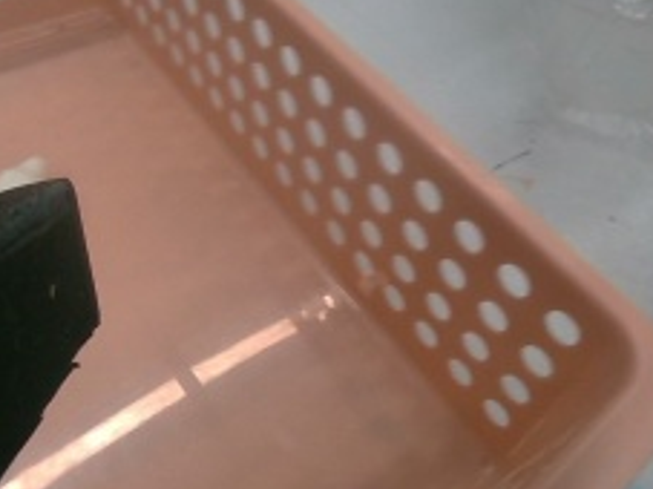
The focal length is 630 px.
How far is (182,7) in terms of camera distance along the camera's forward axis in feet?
0.743

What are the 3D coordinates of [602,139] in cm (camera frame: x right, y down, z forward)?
(12.3, -4.7, 26.8)

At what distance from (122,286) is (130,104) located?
0.286 feet

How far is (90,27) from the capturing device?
0.943 ft

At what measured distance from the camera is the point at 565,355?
0.137m

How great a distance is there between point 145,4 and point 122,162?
6.7cm

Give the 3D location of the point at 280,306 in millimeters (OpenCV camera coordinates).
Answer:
(-15, 21, 211)

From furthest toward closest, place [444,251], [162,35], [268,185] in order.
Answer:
[162,35], [268,185], [444,251]

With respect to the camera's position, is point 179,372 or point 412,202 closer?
point 412,202

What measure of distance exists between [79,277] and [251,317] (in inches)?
4.93

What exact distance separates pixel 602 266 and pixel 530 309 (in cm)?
10.6

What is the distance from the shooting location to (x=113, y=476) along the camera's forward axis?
0.585ft

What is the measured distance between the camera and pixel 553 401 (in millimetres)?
146

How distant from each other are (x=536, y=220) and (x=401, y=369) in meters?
0.082

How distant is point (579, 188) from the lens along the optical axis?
251 millimetres

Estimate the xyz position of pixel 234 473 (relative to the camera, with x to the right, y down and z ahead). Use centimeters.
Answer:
(-2.6, 6.5, 17.9)

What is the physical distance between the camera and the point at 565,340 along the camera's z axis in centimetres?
13.5

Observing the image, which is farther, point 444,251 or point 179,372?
point 179,372

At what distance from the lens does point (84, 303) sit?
0.086 metres

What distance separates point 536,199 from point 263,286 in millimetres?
115

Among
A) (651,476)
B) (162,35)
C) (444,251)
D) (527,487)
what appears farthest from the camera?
(162,35)

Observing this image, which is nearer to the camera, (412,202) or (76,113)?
(412,202)

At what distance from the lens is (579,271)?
0.415 ft
